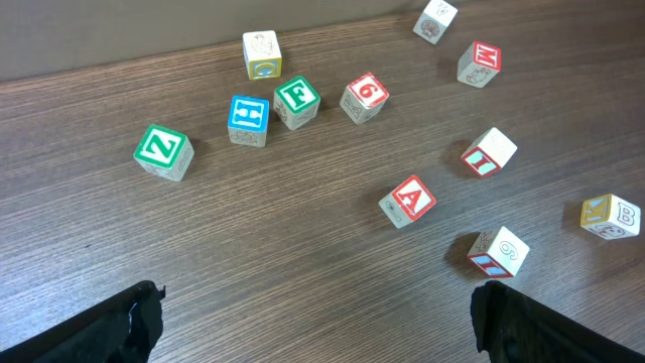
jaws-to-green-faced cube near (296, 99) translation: left 2 centimetres, up 1 centimetre and forward 21 centimetres
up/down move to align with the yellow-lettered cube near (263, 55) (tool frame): up 5 centimetres
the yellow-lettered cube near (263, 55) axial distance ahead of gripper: 24 centimetres
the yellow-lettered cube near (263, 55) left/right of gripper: left
